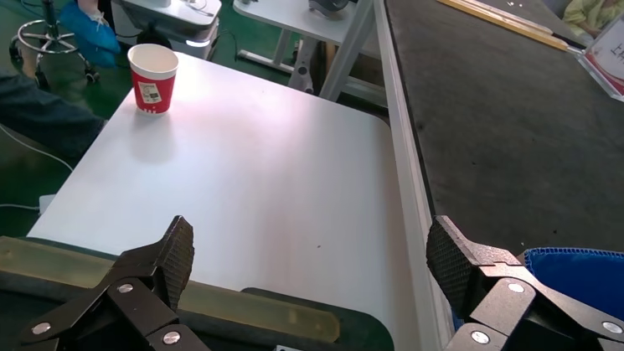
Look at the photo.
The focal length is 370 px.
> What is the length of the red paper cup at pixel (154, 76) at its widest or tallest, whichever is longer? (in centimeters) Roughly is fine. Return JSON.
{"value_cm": 13}
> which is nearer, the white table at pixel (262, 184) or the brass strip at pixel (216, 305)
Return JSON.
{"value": "brass strip"}
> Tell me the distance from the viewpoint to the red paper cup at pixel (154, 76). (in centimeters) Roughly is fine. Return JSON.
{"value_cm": 64}
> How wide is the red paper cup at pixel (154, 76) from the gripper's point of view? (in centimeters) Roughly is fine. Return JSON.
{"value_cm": 7}
